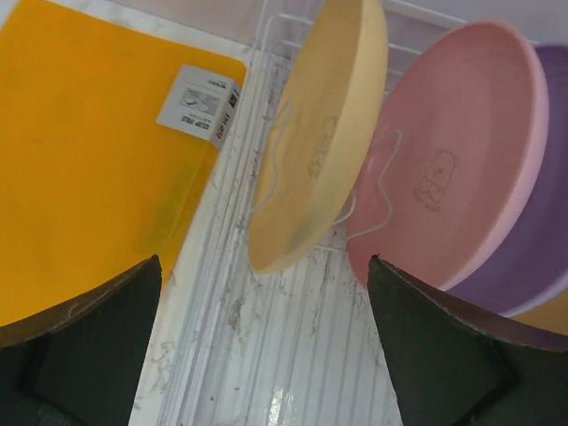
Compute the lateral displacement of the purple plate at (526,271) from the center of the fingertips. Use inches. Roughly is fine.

Right: 6in

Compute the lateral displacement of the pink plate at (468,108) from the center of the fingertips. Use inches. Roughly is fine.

Right: 5in

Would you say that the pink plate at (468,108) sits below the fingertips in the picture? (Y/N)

N

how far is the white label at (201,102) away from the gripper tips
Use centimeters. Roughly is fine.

Approx. 25cm

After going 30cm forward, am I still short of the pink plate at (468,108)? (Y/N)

N

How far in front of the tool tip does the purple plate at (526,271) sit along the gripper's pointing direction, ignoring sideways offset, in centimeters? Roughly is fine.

Approx. 4cm

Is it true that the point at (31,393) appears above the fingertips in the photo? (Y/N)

N

